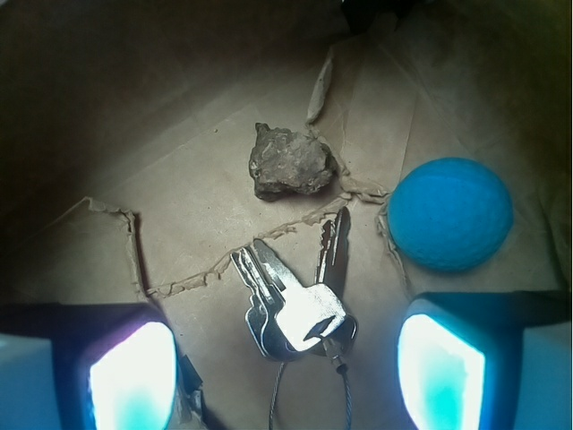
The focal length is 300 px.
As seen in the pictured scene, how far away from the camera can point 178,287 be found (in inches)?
5.06

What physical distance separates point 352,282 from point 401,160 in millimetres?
57

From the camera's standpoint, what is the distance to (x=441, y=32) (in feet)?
0.37

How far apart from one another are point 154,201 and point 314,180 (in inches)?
3.06

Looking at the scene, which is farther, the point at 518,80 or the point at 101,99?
the point at 101,99

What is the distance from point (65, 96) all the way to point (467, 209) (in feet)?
0.53

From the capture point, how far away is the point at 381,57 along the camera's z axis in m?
0.13

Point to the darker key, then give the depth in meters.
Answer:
(331, 251), 0.125 meters

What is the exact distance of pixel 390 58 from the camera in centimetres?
13.2

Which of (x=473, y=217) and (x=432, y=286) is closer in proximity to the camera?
(x=473, y=217)

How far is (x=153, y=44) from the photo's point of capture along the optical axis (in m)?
0.12

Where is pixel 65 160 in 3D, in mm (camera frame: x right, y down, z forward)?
(-101, -29, 139)

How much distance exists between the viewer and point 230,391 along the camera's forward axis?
4.65 inches

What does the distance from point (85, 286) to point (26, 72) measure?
0.307 feet

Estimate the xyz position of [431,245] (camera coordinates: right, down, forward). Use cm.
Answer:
(5.1, 0.8, 9.4)

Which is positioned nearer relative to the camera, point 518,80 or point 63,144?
point 518,80

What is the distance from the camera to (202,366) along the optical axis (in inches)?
4.78

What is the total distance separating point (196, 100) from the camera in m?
0.14
